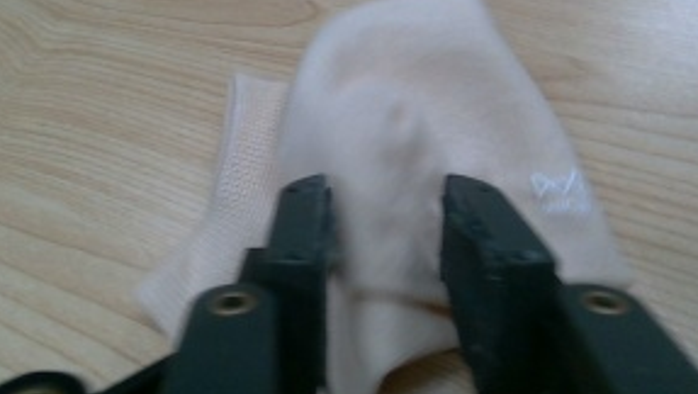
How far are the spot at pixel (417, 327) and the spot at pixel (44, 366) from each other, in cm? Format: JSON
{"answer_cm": 9.4}

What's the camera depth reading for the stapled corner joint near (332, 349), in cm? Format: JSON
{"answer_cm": null}

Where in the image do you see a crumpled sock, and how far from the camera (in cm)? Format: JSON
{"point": [414, 205], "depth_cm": 10.2}

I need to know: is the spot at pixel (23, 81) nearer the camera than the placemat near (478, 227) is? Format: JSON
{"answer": null}

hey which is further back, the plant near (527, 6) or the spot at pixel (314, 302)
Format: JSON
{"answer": null}

